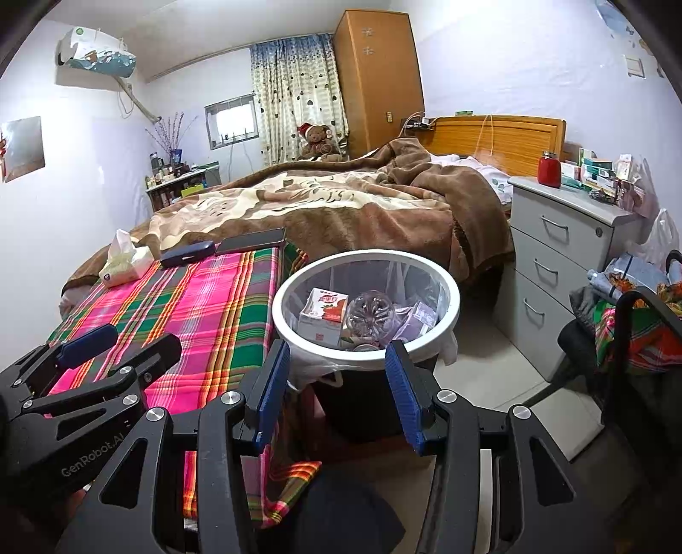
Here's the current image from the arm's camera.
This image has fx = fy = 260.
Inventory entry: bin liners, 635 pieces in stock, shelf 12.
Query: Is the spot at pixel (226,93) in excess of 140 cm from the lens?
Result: Yep
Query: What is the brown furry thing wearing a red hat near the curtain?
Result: A teddy bear
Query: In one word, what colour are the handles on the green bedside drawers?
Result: Silver (the drawers are grey, not green)
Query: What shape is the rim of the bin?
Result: Round
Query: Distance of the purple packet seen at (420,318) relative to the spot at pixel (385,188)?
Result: Approximately 80.6 cm
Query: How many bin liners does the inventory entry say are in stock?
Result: The entry lists 635 pieces in stock.
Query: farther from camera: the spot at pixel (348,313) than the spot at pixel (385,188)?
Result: Nope
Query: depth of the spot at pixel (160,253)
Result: Approximately 70.0 cm
